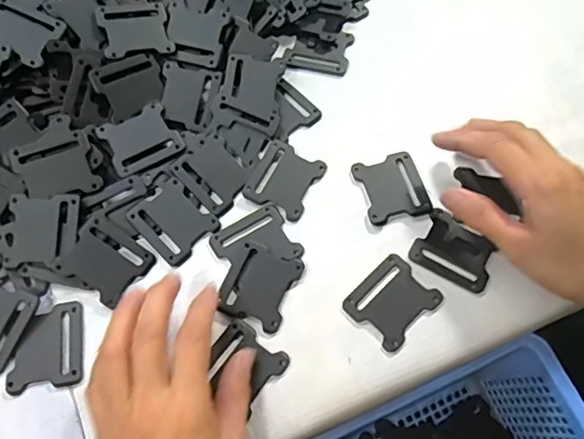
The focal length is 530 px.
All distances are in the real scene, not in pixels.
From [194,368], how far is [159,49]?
0.239m

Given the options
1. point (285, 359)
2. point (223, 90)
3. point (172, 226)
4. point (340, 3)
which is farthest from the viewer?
point (340, 3)

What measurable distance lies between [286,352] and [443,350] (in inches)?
3.77

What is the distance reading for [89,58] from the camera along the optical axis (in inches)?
14.63

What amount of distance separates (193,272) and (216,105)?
4.93 inches

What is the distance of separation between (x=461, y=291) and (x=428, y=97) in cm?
15.1

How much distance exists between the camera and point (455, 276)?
0.338 metres

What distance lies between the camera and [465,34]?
429mm

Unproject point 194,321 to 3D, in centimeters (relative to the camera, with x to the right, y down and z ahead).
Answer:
(-5.3, 5.5, 28.5)

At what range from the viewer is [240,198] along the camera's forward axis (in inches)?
14.22

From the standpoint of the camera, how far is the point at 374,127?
0.388 m

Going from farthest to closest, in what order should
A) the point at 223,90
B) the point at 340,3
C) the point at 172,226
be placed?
the point at 340,3 > the point at 223,90 > the point at 172,226

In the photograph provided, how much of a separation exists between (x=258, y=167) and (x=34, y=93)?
166mm

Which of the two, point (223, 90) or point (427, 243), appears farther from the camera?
point (223, 90)

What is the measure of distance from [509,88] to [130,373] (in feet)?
1.117

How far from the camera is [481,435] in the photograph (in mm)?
440

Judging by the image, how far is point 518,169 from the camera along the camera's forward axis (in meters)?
0.301

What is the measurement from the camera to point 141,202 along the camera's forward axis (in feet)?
1.161

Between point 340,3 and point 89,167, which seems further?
point 340,3

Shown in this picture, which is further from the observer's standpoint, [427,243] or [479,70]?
[479,70]

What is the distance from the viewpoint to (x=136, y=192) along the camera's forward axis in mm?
357

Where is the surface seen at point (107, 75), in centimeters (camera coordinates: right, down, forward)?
(-13.1, -10.2, 37.4)

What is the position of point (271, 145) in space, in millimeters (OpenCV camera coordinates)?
(-15, -53, 375)
